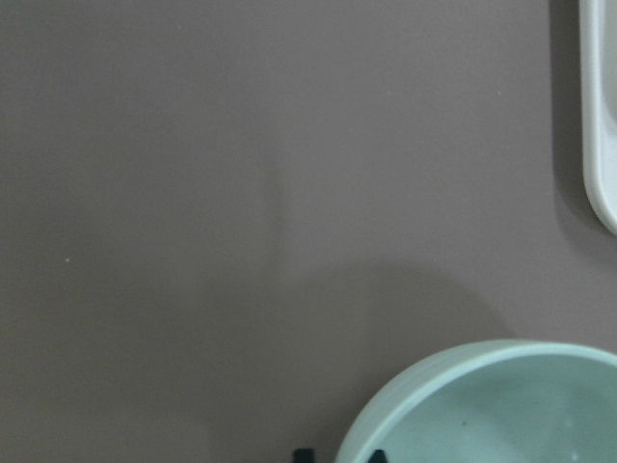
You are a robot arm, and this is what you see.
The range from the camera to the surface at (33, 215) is 17 cm.
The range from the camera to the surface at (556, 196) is 19 cm.
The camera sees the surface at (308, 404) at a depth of 18 cm.
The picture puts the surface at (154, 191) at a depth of 17 cm.
